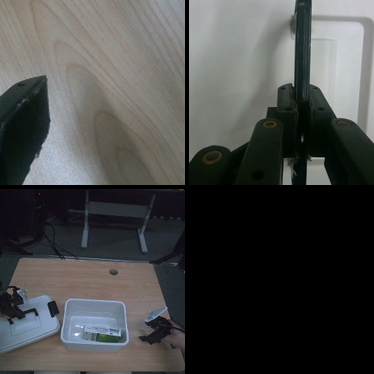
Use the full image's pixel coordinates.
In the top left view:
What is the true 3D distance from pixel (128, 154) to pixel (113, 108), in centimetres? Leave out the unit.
2.4

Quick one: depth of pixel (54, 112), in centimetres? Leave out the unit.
13.8

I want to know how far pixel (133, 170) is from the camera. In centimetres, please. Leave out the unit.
12.9

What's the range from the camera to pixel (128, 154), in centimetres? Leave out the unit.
13.0

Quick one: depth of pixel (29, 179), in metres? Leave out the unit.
0.136

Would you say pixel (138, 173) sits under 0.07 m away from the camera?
Nope.

